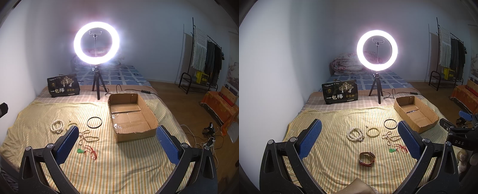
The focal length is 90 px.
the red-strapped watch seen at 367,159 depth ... 27.7 cm
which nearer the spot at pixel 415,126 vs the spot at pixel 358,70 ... the spot at pixel 415,126
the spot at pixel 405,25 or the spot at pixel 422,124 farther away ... the spot at pixel 405,25
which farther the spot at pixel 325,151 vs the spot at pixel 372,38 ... the spot at pixel 372,38
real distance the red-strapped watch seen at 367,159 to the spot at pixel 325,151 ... 16.7 cm
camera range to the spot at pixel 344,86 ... 60.7 cm
